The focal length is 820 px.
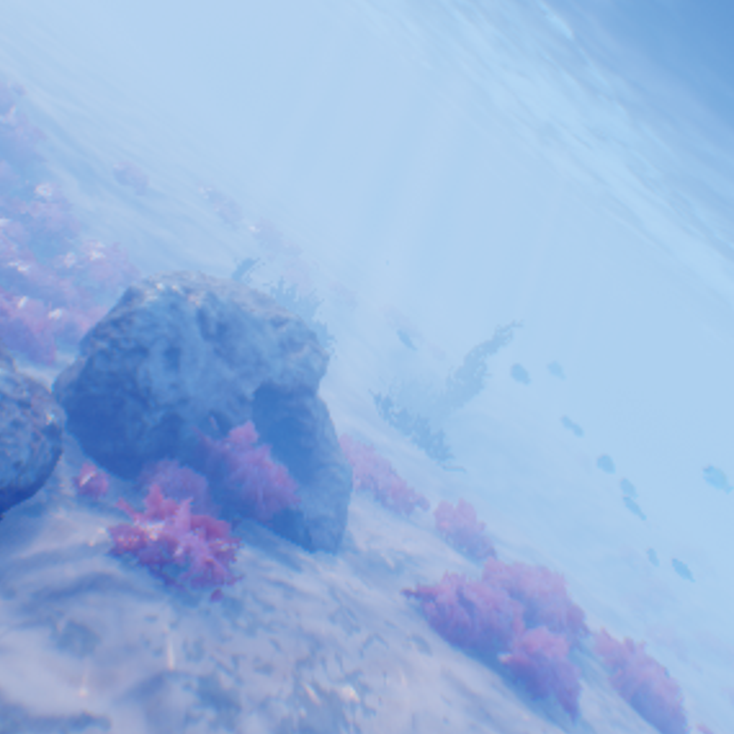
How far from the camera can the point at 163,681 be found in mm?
7689

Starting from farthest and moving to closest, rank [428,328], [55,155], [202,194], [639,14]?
1. [428,328]
2. [202,194]
3. [55,155]
4. [639,14]

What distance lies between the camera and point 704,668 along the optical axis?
3058 centimetres

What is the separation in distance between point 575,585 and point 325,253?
22374 millimetres

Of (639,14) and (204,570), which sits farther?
(639,14)

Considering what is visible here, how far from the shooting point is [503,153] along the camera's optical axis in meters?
67.8

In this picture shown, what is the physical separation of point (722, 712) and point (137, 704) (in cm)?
2267

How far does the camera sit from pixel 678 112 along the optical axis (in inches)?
975

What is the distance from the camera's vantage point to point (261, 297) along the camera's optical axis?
14.0 meters

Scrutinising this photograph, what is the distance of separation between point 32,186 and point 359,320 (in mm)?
18326

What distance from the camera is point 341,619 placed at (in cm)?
1002

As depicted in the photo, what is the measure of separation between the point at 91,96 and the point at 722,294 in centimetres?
3730

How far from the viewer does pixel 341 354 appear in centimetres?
3115

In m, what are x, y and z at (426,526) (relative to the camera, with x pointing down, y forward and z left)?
(3.03, 17.34, -1.17)

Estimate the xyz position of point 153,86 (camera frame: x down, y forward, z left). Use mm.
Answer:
(-16596, 46230, 12622)

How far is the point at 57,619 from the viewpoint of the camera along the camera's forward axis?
7.62 meters

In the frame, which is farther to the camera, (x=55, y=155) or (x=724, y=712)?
(x=724, y=712)

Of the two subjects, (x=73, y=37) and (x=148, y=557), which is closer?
(x=148, y=557)

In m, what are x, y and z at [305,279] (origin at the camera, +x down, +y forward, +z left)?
(-3.54, 31.67, 2.40)

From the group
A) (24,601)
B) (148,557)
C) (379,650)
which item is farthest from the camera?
(379,650)

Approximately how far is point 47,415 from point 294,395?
4503 mm

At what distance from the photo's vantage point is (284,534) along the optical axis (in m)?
12.1

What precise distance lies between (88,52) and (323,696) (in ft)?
125
